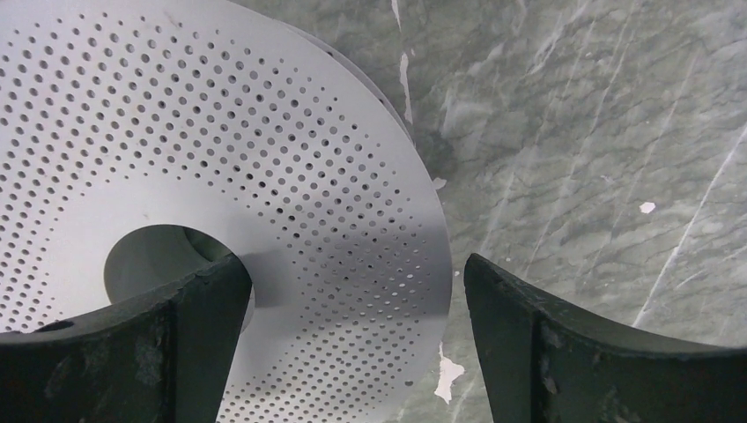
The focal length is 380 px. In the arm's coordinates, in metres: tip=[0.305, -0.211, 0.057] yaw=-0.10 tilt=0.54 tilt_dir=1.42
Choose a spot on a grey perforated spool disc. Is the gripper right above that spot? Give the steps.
Grey perforated spool disc: at (188, 121)
Where the gripper would land: (356, 258)
Gap right in the image ~ -0.051 m
Gap up in the image ~ 0.054 m
Image right, in the arm's axes = (cos(yaw), sin(yaw)) = (cos(-0.10), sin(-0.10)) = (0.995, -0.100)
Image up, in the arm's axes = (-sin(yaw), cos(yaw)) = (0.100, 0.995)
Move = gap right * image right + gap up * image up = -0.051 * (0.995, -0.100) + 0.054 * (0.100, 0.995) = (-0.045, 0.059) m
Goal = tip + move = (0.305, -0.211) + (-0.045, 0.059) = (0.260, -0.152) m
Length of the move = sqrt((-0.045)**2 + 0.059**2) = 0.074 m
Lined up (within 0.02 m)? 0.074 >= 0.02, so no
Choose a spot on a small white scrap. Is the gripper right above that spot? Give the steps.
Small white scrap: at (647, 207)
Where the gripper would land: (356, 258)
Gap right in the image ~ 0.152 m
Gap up in the image ~ 0.004 m
Image right, in the arm's axes = (cos(yaw), sin(yaw)) = (cos(-0.10), sin(-0.10)) = (0.995, -0.100)
Image up, in the arm's axes = (-sin(yaw), cos(yaw)) = (0.100, 0.995)
Move = gap right * image right + gap up * image up = 0.152 * (0.995, -0.100) + 0.004 * (0.100, 0.995) = (0.152, -0.011) m
Goal = tip + move = (0.305, -0.211) + (0.152, -0.011) = (0.457, -0.222) m
Length of the move = sqrt(0.152**2 + (-0.011)**2) = 0.152 m
Lined up (within 0.02 m)? 0.152 >= 0.02, so no
